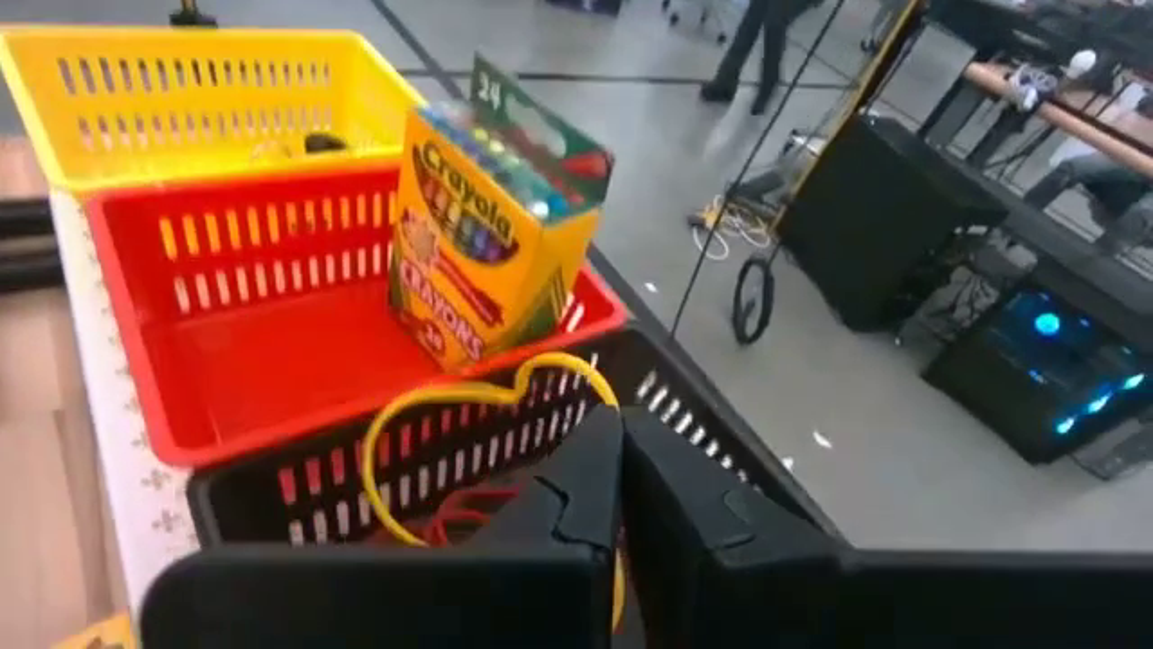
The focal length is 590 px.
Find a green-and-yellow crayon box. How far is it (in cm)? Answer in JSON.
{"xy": [490, 217], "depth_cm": 18.9}
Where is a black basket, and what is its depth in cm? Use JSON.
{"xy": [363, 476], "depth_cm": 17.3}
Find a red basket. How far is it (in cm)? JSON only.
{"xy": [236, 363], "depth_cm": 22.4}
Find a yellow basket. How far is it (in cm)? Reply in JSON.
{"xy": [108, 109], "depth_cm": 26.3}
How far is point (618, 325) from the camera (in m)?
0.22
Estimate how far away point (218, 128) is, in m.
0.30
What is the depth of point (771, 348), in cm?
196.0
